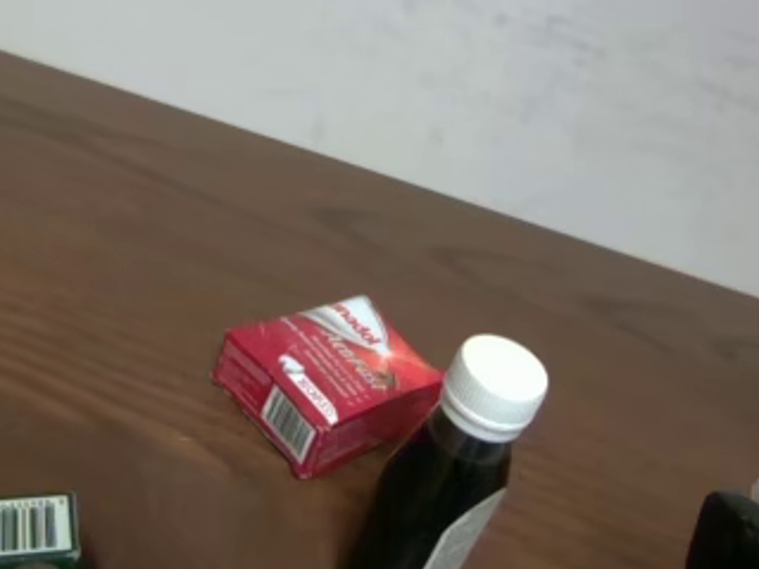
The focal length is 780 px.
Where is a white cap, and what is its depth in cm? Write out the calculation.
Location: (498, 379)
Endpoints: (470, 434), (516, 343)
Size in pixels = √((516 − 470)² + (434 − 343)²) = 102 px
Actual size ≈ 3.3 cm
Distance from the camera = focal length × actual size / size in pixels = 780 × 3.3 / 102 = 25.2 cm
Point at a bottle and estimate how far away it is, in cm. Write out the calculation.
Location: (438, 491)
Endpoints: (396, 452), (493, 509)
Size in pixels = √((493 − 396)² + (509 − 452)²) = 113 px
Actual size ≈ 3.8 cm
Distance from the camera = focal length × actual size / size in pixels = 780 × 3.8 / 113 = 26.2 cm
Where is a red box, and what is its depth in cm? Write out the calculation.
Location: (324, 377)
Endpoints: (276, 319), (382, 441)
Size in pixels = √((382 − 276)² + (441 − 319)²) = 162 px
Actual size ≈ 7.3 cm
Distance from the camera = focal length × actual size / size in pixels = 780 × 7.3 / 162 = 35.1 cm
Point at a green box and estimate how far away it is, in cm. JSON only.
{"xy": [17, 532], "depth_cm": 20.6}
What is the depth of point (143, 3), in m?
0.613
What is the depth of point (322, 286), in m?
0.468
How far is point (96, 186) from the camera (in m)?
0.502
